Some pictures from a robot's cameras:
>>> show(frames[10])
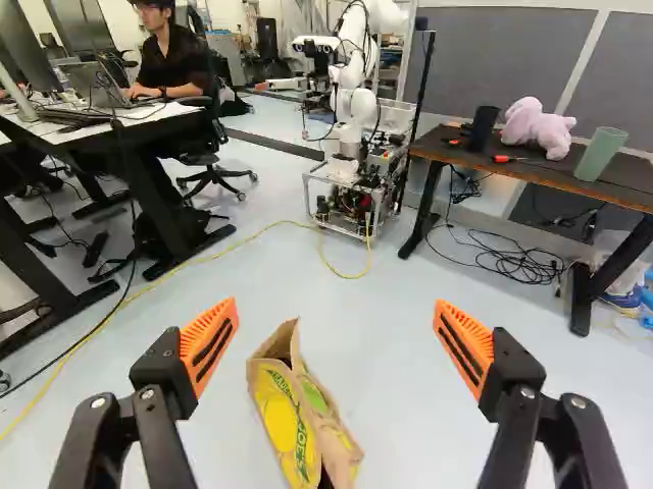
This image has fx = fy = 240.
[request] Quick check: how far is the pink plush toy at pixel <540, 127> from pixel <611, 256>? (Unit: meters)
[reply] 0.645 metres.
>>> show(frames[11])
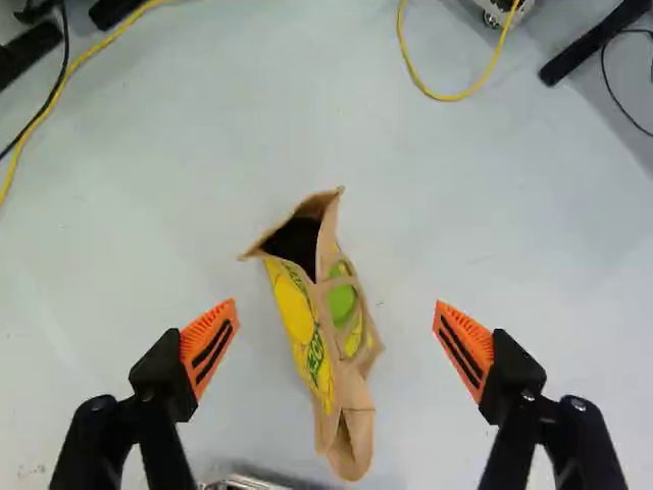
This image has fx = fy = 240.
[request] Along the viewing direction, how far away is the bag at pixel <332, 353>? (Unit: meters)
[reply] 0.406 metres.
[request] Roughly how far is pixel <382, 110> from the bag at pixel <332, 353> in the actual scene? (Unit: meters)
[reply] 0.687 metres.
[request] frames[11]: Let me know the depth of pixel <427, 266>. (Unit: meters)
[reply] 0.692 metres.
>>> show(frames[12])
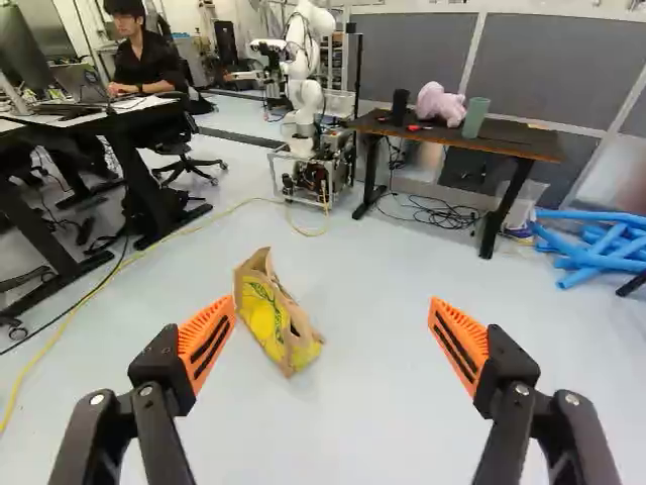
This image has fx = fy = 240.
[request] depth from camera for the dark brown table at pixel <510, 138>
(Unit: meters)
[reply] 1.175 metres.
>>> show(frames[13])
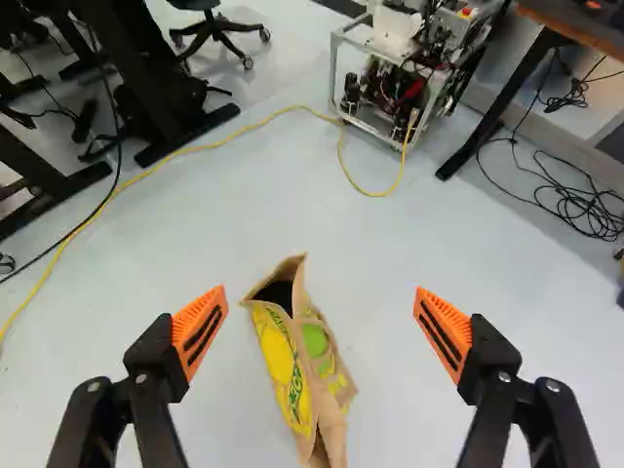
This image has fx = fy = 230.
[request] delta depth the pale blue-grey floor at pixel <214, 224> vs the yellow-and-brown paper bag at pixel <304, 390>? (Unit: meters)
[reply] 0.458 metres.
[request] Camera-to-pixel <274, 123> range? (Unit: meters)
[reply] 1.251 metres.
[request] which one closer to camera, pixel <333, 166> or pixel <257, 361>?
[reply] Pixel <257, 361>.
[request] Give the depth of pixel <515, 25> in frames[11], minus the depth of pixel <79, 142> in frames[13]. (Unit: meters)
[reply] -0.445 metres.
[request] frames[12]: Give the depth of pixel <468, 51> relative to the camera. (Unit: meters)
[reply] 1.380 metres.
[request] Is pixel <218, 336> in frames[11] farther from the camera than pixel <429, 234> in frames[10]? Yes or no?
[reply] No.
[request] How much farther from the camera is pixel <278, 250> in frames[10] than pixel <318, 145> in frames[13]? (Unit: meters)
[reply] 0.320 metres.
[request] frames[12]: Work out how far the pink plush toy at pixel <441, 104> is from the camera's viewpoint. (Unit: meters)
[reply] 1.307 metres.
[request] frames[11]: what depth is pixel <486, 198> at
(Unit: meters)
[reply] 0.705 metres.
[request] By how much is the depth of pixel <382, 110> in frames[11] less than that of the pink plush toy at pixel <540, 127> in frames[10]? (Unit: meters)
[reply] 0.238 metres.
